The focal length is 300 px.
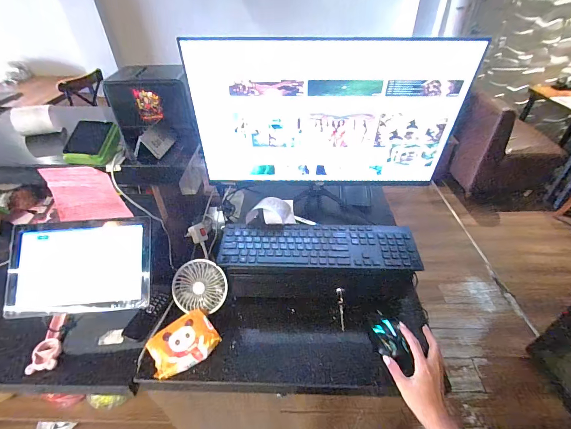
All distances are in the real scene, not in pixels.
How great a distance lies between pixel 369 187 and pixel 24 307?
2.573ft

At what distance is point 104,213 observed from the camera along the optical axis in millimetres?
694

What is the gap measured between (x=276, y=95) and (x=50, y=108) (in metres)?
0.570

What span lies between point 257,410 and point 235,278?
788mm

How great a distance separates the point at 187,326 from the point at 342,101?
1.808 ft

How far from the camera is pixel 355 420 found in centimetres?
118.1

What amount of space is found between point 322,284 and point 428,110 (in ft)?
1.396

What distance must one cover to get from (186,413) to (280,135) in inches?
44.83

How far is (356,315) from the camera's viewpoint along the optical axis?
25.21 inches

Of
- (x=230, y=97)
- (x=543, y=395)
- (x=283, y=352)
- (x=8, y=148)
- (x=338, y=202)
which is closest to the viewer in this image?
(x=230, y=97)

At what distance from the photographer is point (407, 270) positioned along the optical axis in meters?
0.607

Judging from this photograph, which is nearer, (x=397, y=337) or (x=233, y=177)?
(x=397, y=337)

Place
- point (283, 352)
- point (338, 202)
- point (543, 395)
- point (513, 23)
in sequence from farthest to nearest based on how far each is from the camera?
1. point (513, 23)
2. point (543, 395)
3. point (338, 202)
4. point (283, 352)

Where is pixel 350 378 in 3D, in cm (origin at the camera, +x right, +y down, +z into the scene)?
(13.1, 33.1, 59.7)

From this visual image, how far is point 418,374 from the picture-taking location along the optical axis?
1.673 feet

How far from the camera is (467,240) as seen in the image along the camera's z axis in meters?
2.020

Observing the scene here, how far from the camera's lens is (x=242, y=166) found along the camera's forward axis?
680mm

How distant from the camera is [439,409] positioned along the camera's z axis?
466 mm

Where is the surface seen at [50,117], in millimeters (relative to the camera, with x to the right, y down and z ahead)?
(-572, -236, 720)

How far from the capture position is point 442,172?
2.480 metres

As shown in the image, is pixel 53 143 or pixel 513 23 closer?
pixel 53 143

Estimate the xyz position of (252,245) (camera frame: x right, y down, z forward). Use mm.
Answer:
(-73, 69, 660)

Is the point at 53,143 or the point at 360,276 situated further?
the point at 53,143
